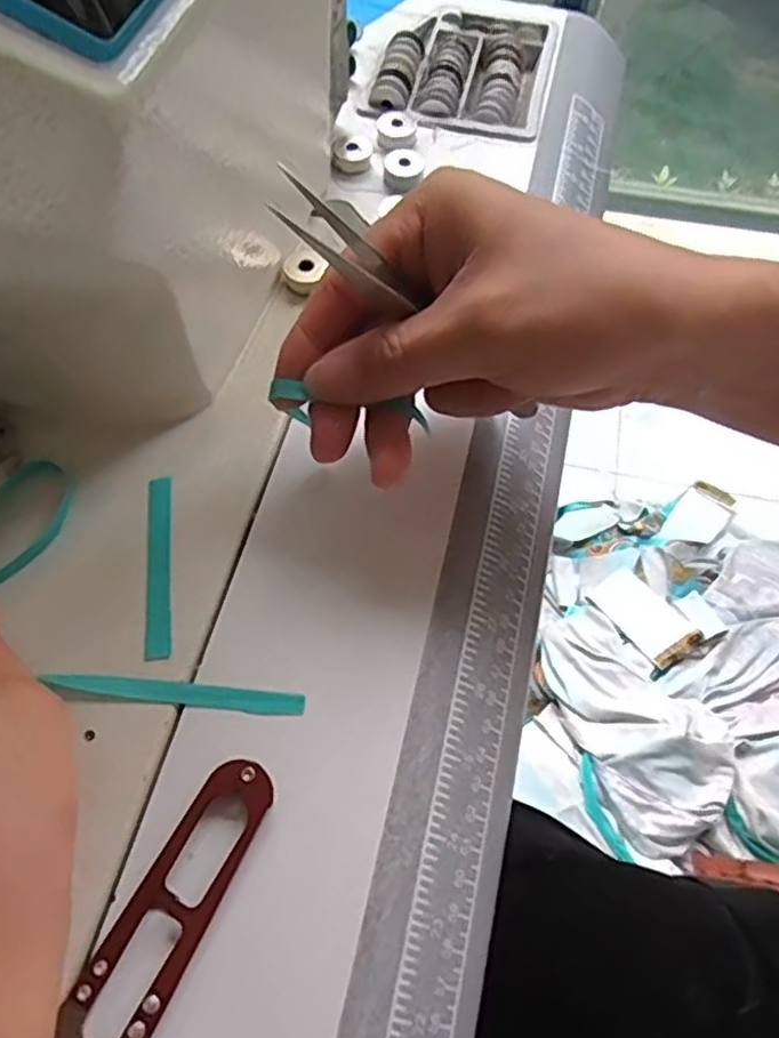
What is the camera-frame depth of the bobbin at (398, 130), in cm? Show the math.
Opposite edges: (376, 130), (416, 130)
True size across the view ≈ 2.1 cm
Size in pixels = 416 − 376 = 40 px
Focal length ≈ 720 px
Depth = focal length × true size / size in pixels = 720 × 2.1 / 40 = 37.8 cm
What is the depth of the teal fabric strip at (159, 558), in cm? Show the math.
Opposite edges: (159, 477), (157, 661)
True size across the view ≈ 6.8 cm
Size in pixels = √((159 − 157)² + (661 − 477)²) = 184 px
Depth = focal length × true size / size in pixels = 720 × 6.8 / 184 = 26.6 cm
